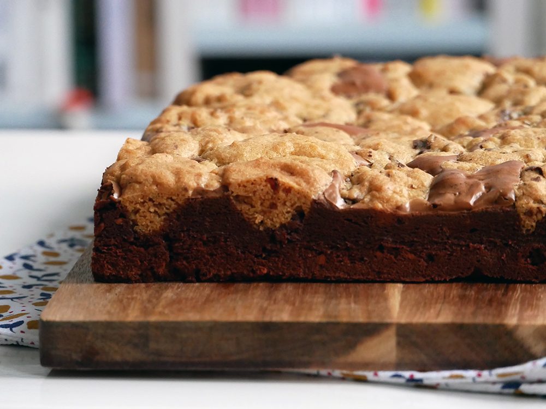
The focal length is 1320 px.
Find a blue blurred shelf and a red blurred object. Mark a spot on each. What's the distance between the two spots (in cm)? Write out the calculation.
Blue blurred shelf: at (346, 39), depth ≈ 162.7 cm
Red blurred object: at (78, 100), depth ≈ 168.5 cm
Difference across the image ≈ 34.8 cm
Depth difference = 168.5 - 162.7 = 5.8 cm
Total distance = √(difference across the image² + depth difference²) = √(34.8² + 5.8²) = 35.3 cm
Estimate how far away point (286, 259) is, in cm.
85.6
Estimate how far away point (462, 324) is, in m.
0.817
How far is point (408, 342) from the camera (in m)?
0.819
